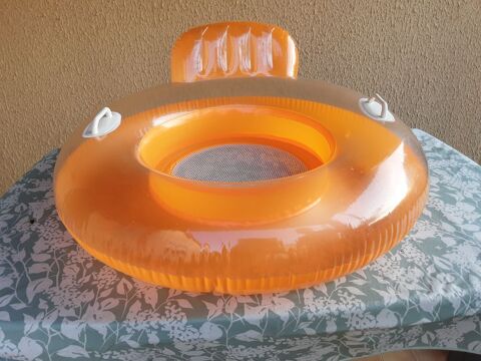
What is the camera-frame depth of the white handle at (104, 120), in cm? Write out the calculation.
Opposite edges: (109, 108), (83, 137)
Real size across the line of sight ≈ 9.2 cm
Apparent size = √((109 − 83)² + (137 − 108)²) = 39 px
Focal length ≈ 390 px
Distance from the camera = focal length × real size ÷ apparent size = 390 × 9.2 ÷ 39 = 92.0 cm
